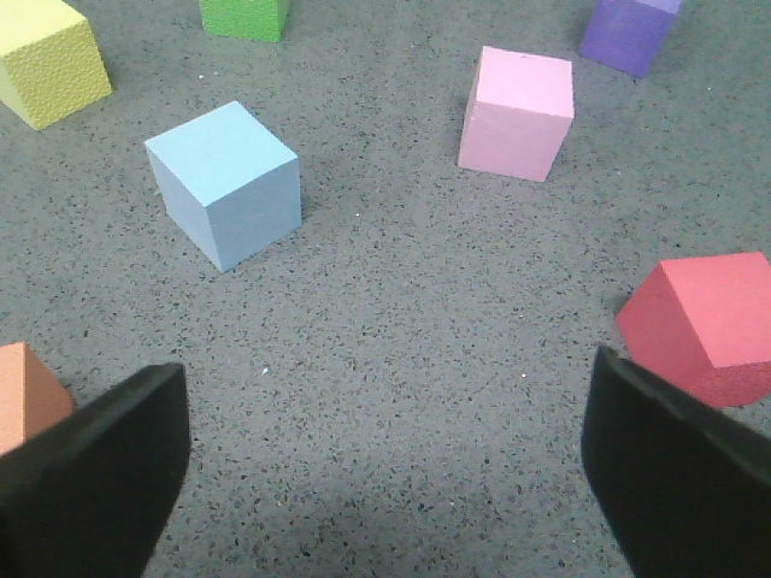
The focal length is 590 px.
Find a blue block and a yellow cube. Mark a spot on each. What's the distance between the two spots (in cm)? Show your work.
Blue block: pixel (225, 175), depth ≈ 31.6 cm
Yellow cube: pixel (52, 69), depth ≈ 38.6 cm
Offset in the image plane ≈ 15.3 cm
Depth offset = 38.6 - 31.6 = 7.0 cm
Distance = √(offset in the image plane² + depth offset²) = √(15.3² + 7.0²) = 16.8 cm
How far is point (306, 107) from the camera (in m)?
0.443
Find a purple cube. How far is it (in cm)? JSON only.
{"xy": [628, 30], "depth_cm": 47.8}
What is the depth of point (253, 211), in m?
0.333
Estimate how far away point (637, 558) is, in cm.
8.6
